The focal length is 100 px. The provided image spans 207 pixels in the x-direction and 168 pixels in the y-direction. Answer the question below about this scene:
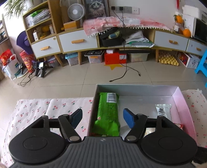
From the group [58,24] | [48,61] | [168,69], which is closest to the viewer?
[58,24]

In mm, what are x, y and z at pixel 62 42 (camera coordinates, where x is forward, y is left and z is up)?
(802, 394, 447)

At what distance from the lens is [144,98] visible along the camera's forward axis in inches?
10.34

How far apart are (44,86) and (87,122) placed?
85.9cm

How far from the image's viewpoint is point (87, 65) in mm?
1009

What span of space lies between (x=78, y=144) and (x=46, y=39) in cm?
104.4

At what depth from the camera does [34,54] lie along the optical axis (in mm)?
971

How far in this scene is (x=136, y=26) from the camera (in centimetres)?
67.9

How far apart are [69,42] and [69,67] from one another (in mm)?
308

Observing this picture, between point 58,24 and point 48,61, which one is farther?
point 48,61

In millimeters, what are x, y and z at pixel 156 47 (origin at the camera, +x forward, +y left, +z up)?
(793, -536, 401)

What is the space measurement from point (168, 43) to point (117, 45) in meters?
0.548

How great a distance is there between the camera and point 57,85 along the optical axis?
85.1 centimetres

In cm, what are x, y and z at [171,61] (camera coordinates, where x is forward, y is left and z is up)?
(90.1, -82.1, 31.8)

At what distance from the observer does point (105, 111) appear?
192 mm

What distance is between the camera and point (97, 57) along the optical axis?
3.128ft

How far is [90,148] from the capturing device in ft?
0.165

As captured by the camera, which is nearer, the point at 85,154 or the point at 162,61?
the point at 85,154

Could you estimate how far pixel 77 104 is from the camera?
10.55 inches

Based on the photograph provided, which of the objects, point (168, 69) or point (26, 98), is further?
point (168, 69)

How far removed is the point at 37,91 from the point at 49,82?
0.539 feet

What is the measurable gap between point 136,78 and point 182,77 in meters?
0.552

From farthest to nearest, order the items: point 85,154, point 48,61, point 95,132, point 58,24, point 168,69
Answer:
point 48,61
point 168,69
point 58,24
point 95,132
point 85,154
